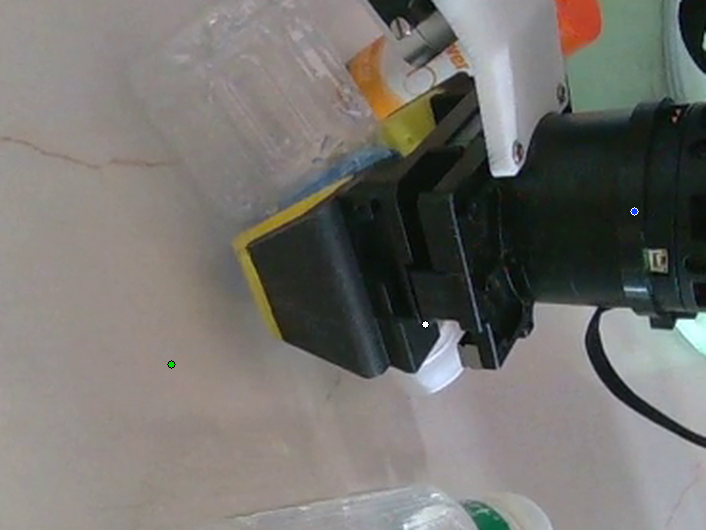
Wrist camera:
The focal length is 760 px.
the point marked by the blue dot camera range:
0.194 meters
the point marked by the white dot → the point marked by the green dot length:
0.088 meters
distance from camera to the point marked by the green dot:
0.251 meters
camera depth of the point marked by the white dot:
0.227 meters
